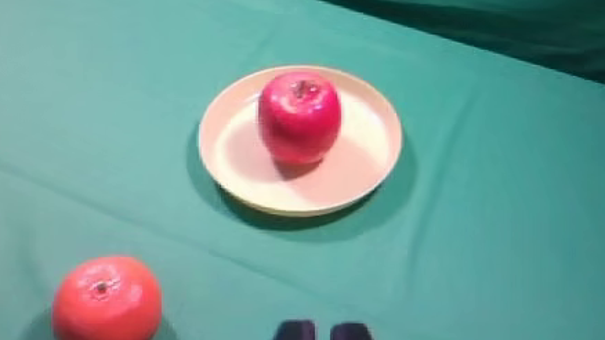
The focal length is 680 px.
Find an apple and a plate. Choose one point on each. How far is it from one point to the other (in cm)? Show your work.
Apple: at (299, 104), depth ≈ 58.0 cm
Plate: at (363, 155), depth ≈ 63.3 cm
Gap across the image ≈ 7.2 cm
Depth gap = 63.3 − 58.0 = 5.3 cm
Straight-line distance = √(gap across the image² + depth gap²) = √(7.2² + 5.3²) = 8.9 cm
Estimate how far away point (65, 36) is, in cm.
74.3
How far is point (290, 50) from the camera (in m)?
0.736
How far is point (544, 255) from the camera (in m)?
0.570
